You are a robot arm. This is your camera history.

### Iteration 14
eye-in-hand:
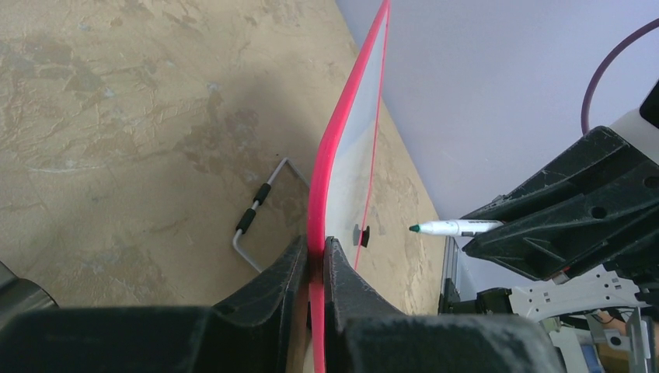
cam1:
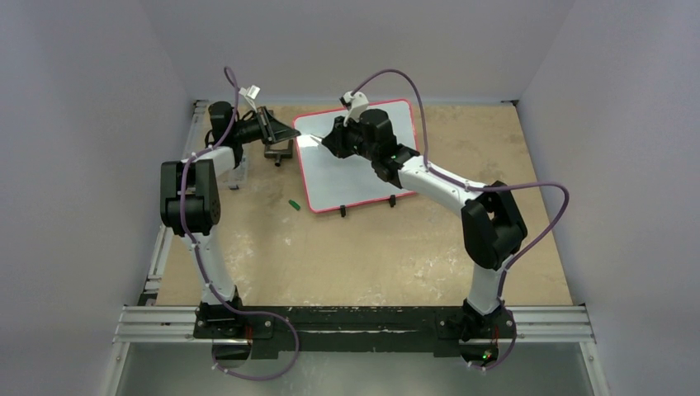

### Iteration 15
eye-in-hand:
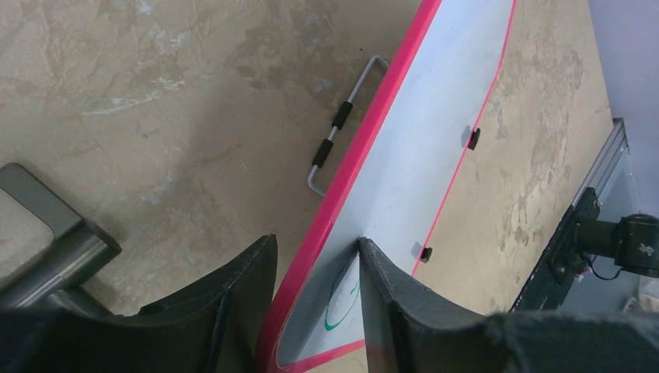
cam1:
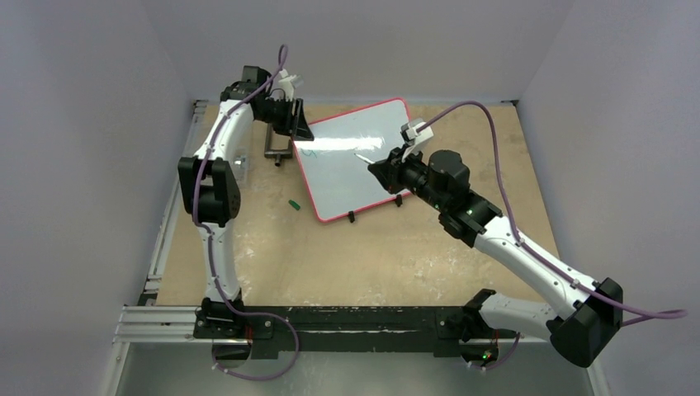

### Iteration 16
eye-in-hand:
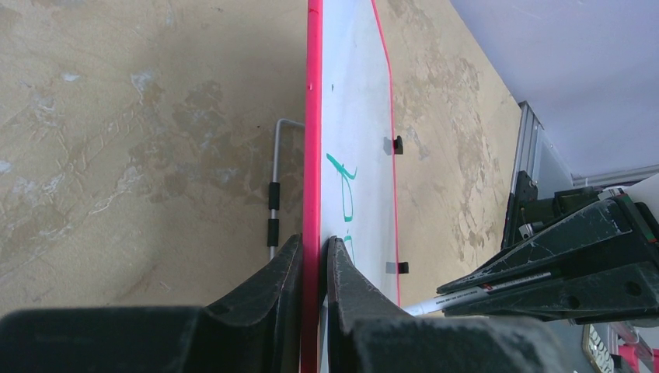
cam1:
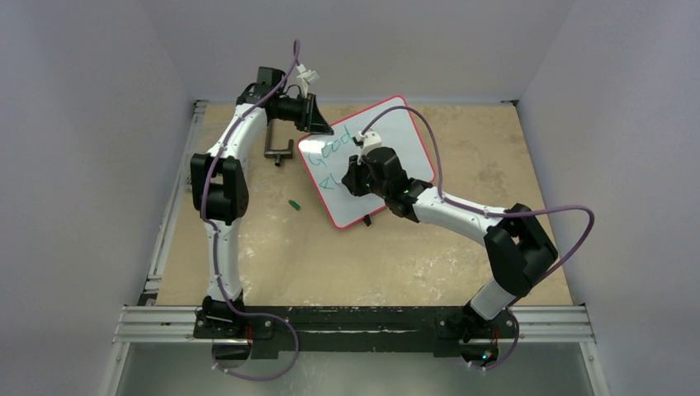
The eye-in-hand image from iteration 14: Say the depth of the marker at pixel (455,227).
approximately 19.1 centimeters
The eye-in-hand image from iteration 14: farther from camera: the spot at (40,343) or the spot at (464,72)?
the spot at (464,72)
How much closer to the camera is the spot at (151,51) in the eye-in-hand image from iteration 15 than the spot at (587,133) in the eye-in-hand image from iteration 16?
55.6 centimeters
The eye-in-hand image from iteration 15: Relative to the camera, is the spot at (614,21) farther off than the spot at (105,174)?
yes
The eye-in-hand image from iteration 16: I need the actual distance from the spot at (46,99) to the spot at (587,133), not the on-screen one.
approximately 98.0 centimeters
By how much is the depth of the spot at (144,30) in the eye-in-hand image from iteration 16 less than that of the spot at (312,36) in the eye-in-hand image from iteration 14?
32.9 centimeters
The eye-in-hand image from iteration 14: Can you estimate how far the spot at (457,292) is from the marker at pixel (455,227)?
approximately 70.8 centimeters
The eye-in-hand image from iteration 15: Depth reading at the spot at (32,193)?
approximately 19.5 centimeters
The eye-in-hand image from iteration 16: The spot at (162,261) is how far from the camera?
approximately 25.6 centimeters
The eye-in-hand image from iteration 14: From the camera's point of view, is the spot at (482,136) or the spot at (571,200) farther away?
the spot at (482,136)
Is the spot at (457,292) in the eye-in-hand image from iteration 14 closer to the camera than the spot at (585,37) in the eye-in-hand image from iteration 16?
no
